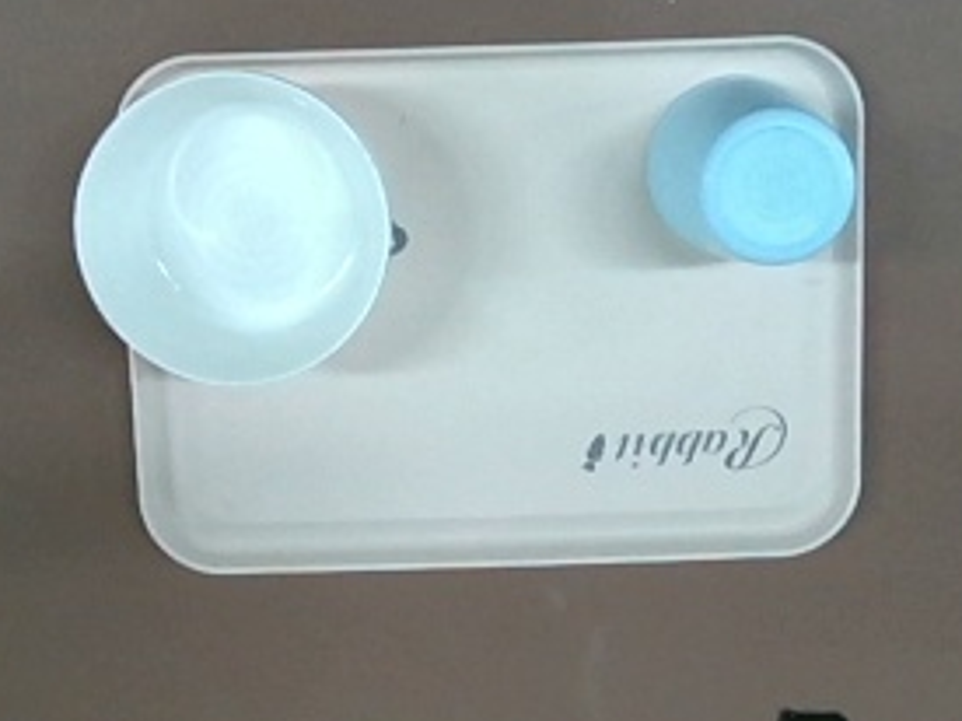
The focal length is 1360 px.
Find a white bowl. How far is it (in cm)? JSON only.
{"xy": [232, 222], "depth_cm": 55.1}
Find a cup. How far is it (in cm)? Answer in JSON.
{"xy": [753, 180], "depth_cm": 47.8}
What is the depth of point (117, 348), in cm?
57.5
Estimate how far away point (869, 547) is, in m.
0.59
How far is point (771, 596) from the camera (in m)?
0.59
